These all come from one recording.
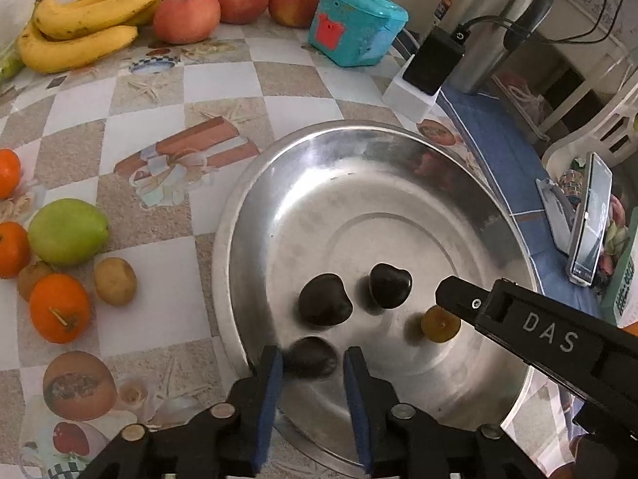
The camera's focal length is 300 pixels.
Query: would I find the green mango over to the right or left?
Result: left
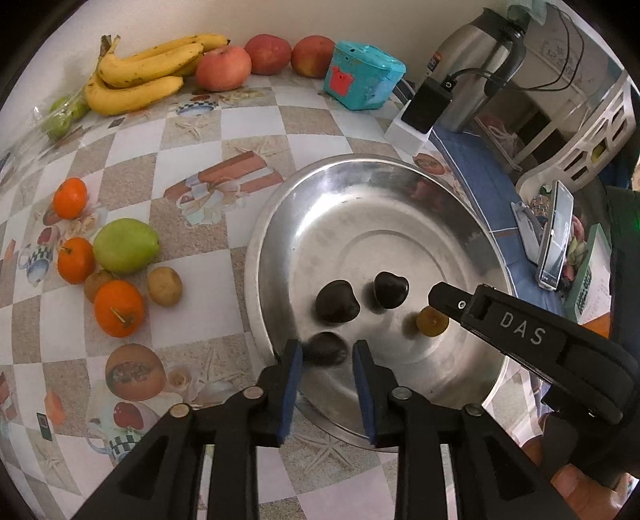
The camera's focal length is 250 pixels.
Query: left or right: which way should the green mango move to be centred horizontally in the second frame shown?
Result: right
